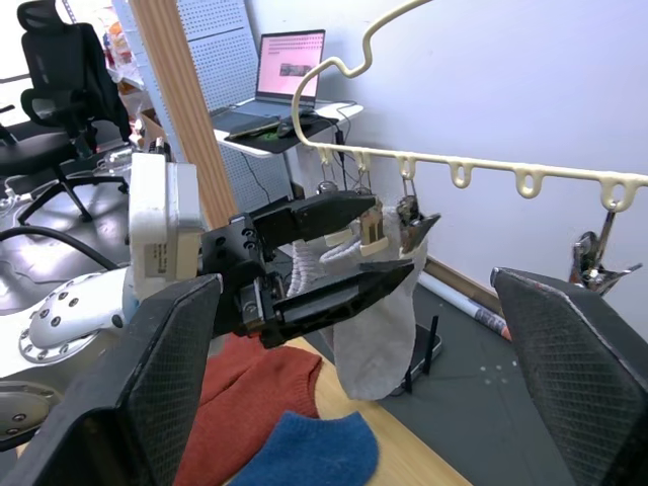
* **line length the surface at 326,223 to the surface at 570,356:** 6.9 inches
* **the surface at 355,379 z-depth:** 14.0 inches
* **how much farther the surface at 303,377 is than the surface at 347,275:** 8.1 inches
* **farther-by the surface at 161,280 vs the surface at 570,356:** 3.4 inches
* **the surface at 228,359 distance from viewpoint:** 17.2 inches
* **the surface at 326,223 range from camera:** 9.5 inches
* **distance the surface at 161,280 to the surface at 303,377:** 10.8 inches
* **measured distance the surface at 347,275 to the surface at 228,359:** 11.5 inches
